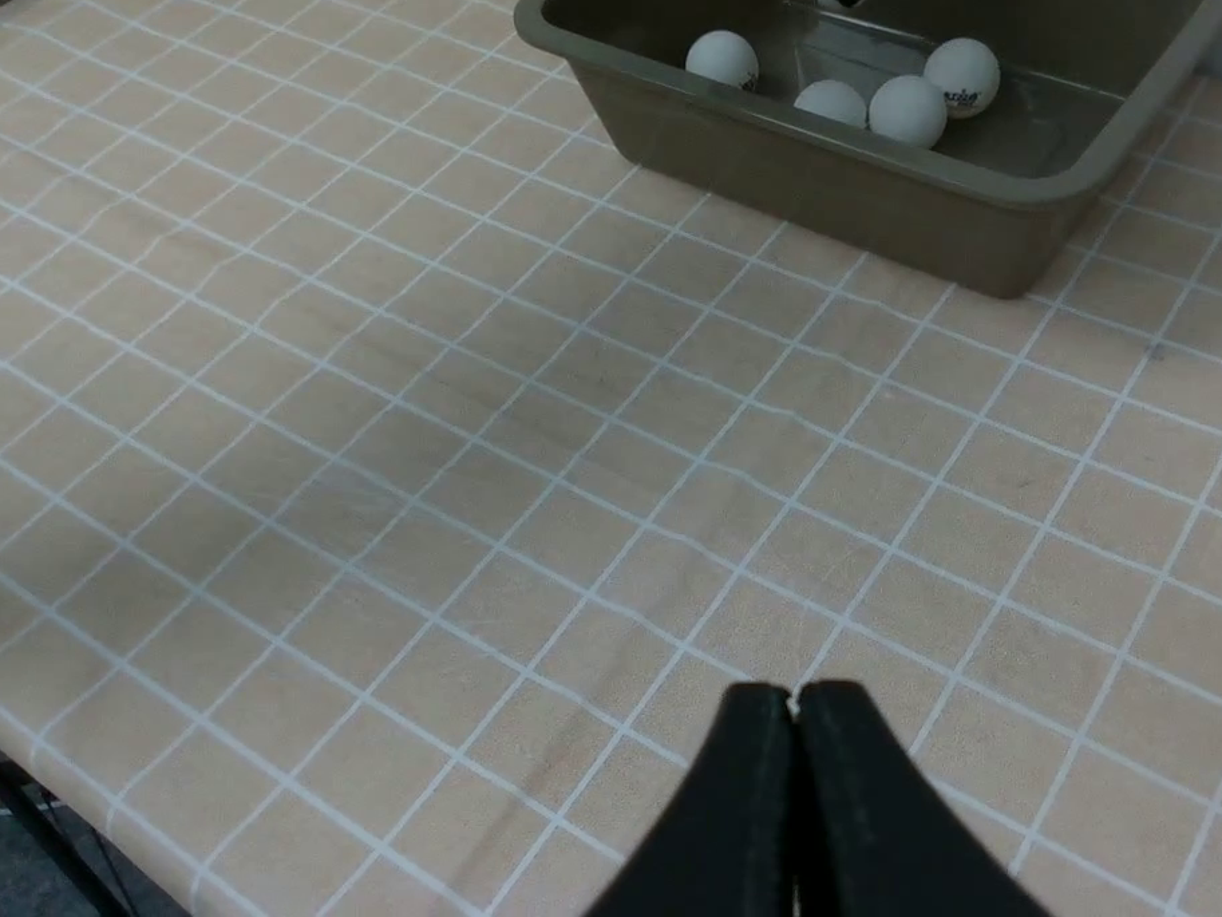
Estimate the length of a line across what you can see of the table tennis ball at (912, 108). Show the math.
Real span ≈ 3.9 cm
Edges: (873, 97), (946, 119)
Span in the image = √((946 − 873)² + (119 − 97)²) = 76 px
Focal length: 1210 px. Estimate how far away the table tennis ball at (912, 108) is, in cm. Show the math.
Distance from the camera = focal length × real span / span in the image = 1210 × 3.9 / 76 = 62.1 cm
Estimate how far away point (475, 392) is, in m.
0.561
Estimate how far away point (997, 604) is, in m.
0.468
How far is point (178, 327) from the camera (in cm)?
60.5
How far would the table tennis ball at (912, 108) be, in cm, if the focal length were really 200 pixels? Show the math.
Distance from the camera = focal length × real span / span in the image = 200 × 3.9 / 76 = 10.3 cm
